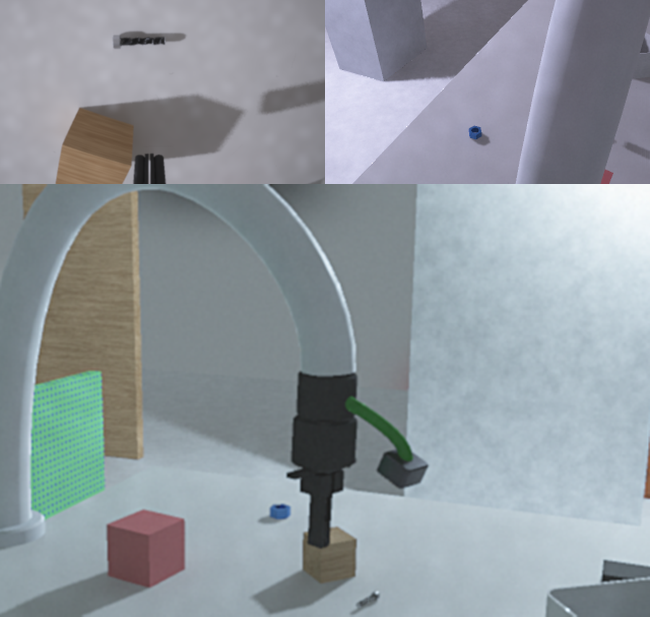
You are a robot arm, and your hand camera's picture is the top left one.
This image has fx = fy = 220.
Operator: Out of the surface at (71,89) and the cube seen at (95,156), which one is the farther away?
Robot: the surface at (71,89)
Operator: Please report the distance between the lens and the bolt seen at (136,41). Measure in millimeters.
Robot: ~138 mm
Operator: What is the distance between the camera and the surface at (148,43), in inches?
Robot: ~5 in
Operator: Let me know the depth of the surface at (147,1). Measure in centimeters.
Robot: ~13 cm
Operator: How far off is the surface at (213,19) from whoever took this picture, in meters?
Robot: ~0.14 m
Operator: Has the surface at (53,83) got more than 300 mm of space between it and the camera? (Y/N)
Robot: N
